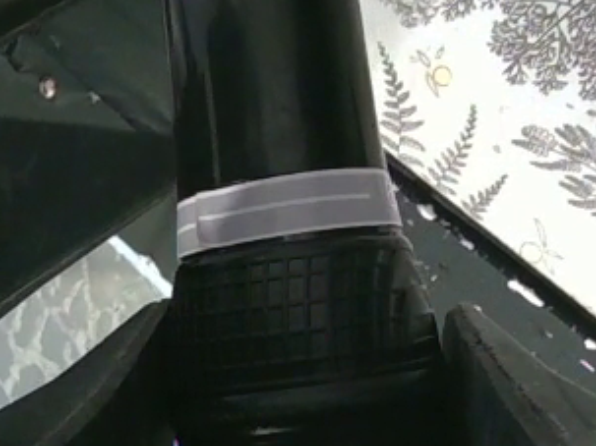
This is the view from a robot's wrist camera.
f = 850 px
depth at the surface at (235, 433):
12.2 cm
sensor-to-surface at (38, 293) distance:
47.5 cm
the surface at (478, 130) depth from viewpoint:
31.0 cm
